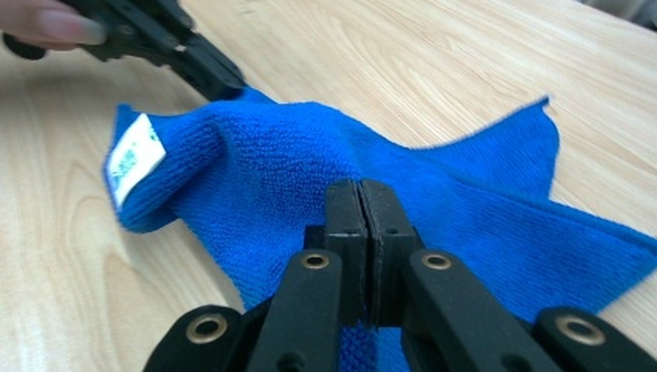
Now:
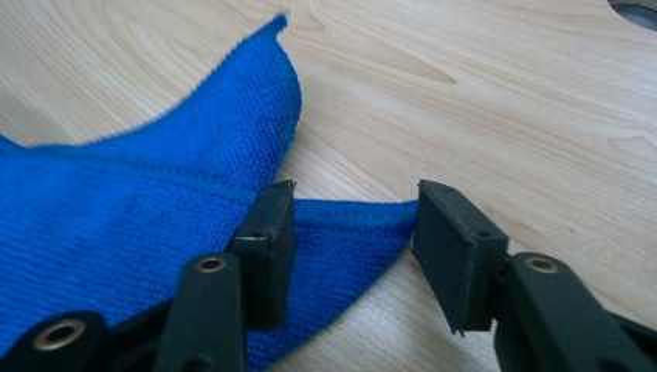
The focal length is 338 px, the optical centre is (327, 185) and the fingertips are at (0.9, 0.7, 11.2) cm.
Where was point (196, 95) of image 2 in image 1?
[482, 134]
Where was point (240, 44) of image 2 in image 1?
[521, 109]
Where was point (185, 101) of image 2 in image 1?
[473, 136]
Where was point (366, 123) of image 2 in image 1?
[598, 187]
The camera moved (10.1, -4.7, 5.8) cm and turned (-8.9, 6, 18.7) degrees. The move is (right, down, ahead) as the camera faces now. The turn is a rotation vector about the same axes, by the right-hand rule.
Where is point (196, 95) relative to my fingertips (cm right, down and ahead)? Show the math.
In image 1: (482, 134)
Lens distortion: small
Without the rotation = (482, 134) rotated by (8.9, -6, -18.7) degrees = (415, 40)
Parallax in x = 415 - 196 = 219 px
Pixels from centre = 415 - 327 = 88 px
Depth = (focal length · move right - pixels from centre · move ahead) / parallax = (338 · 10.1 - 88 · 5.8) / 219 = (3413.8 - 510.4) / 219 = 2903.4 / 219 = 13.3 cm
Right of the camera = (x - centre x) · depth / focal length = (196 - 327) · 13.3 / 338 = -5.2 cm
Down from the camera = (y - centre y) · depth / focal length = (95 - 185) · 13.3 / 338 = -3.5 cm
From the fingertips = (right, down, depth) - fingertips = (-5.2, -3.5, 13.3) - (0.9, 0.7, 11.2) = (-6.1, -4.2, 2.1) cm
Between the fingers? no
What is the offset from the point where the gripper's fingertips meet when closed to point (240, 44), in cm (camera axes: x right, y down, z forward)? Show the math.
In image 1: (521, 109)
Lens distortion: small
Without the rotation = (521, 109) rotated by (8.9, -6, -18.7) degrees = (444, 3)
Parallax in x = 444 - 240 = 204 px
Pixels from centre = 444 - 327 = 117 px
Depth = (focal length · move right - pixels from centre · move ahead) / parallax = (338 · 10.1 - 117 · 5.8) / 204 = (3413.8 - 678.6) / 204 = 2735.2 / 204 = 13.4 cm
Right of the camera = (x - centre x) · depth / focal length = (240 - 327) · 13.4 / 338 = -3.4 cm
Down from the camera = (y - centre y) · depth / focal length = (44 - 185) · 13.4 / 338 = -5.6 cm
From the fingertips = (right, down, depth) - fingertips = (-3.4, -5.6, 13.4) - (0.9, 0.7, 11.2) = (-4.3, -6.3, 2.2) cm
Between the fingers? no
